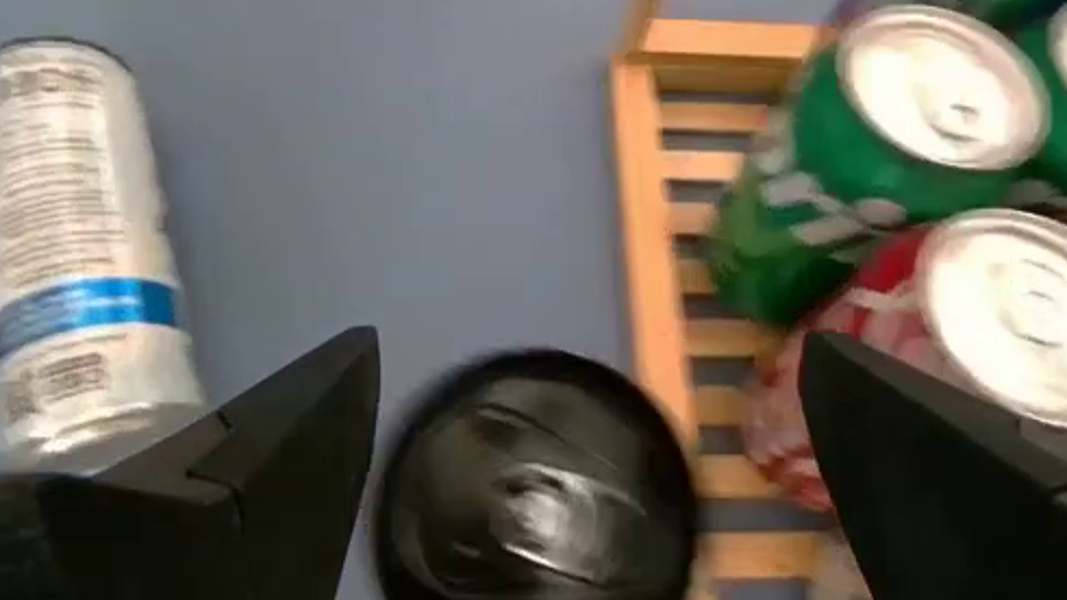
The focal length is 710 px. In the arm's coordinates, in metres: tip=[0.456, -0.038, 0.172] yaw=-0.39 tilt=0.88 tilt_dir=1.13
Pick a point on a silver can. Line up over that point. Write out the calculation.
Silver can: pixel (1042, 322)
Going straight down, the gripper lands at: (584, 402)
Gap right in the image ≈ 0.111 m
Gap up in the image ≈ 0.028 m
Image right, in the arm's axes = (cos(yaw), sin(yaw)) = (cos(-0.39), sin(-0.39)) = (0.925, -0.380)
Image up, in the arm's axes = (-sin(yaw), cos(yaw)) = (0.380, 0.925)
Move = gap right × image right + gap up × image up = 0.111 × (0.925, -0.380) + 0.028 × (0.380, 0.925) = (0.113, -0.016) m
New position = tip + move = (0.456, -0.038) + (0.113, -0.016) = (0.569, -0.054) m
Length of the move = √(0.113² + (-0.016)²) = 0.114 m
Lined up already (within 0.02 m)? 0.114 ≥ 0.02, so no
